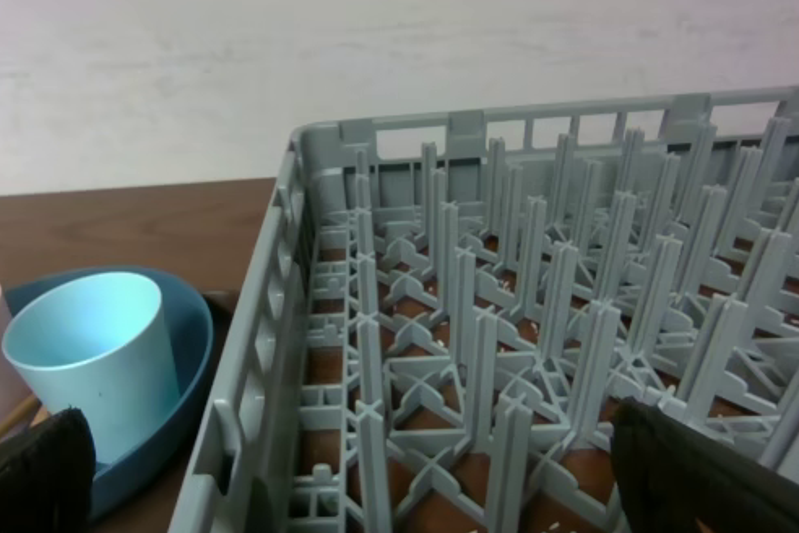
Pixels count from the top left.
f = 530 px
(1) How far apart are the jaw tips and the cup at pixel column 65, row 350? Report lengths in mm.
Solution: 246
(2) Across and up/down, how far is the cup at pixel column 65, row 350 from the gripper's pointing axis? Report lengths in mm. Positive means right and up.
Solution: -153, -94
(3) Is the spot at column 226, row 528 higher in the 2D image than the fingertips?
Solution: no
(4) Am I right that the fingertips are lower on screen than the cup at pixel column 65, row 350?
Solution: yes
